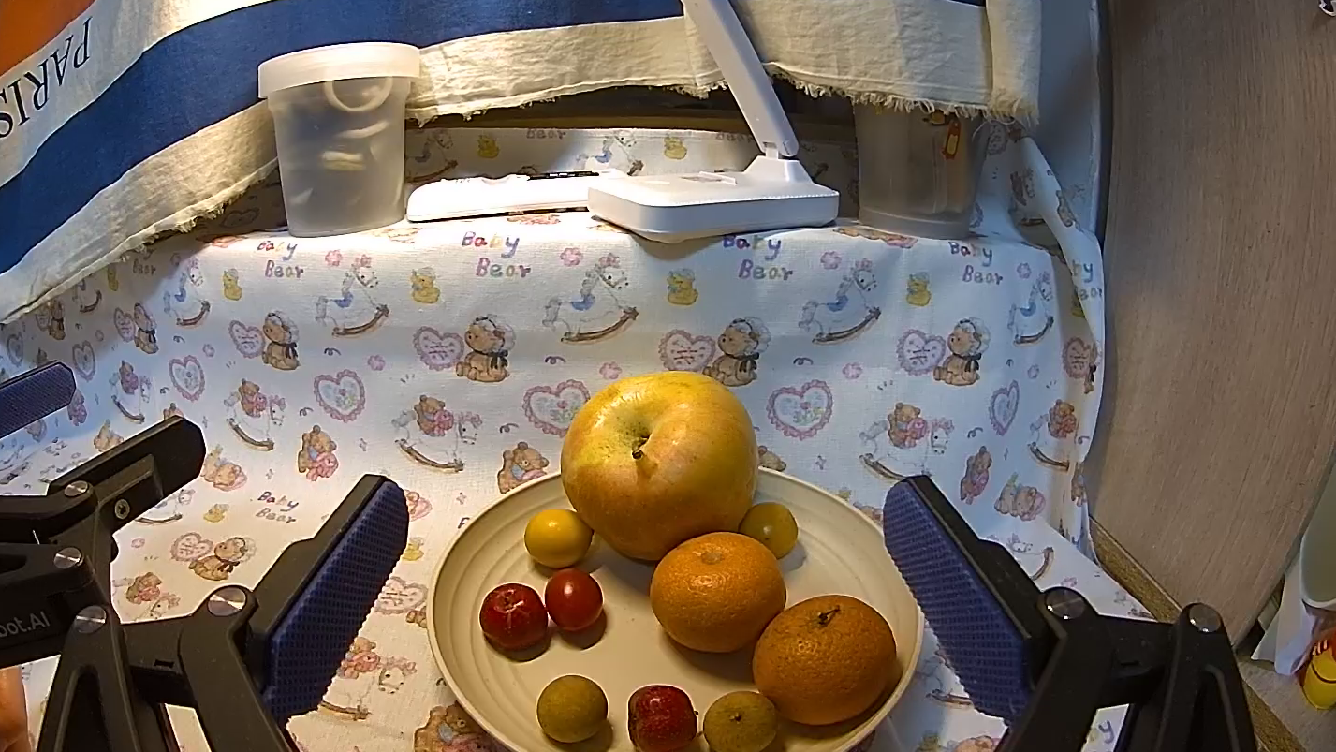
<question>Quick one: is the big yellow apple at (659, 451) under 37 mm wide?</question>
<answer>No</answer>
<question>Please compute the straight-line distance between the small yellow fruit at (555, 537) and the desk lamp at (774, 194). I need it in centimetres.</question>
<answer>20.0 cm</answer>
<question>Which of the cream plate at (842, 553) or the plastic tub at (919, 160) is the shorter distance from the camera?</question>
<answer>The cream plate</answer>
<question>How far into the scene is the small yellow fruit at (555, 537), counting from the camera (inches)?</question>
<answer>9.4 in</answer>
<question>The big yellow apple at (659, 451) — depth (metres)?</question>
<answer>0.220 m</answer>
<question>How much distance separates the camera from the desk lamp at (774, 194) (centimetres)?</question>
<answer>29.1 cm</answer>
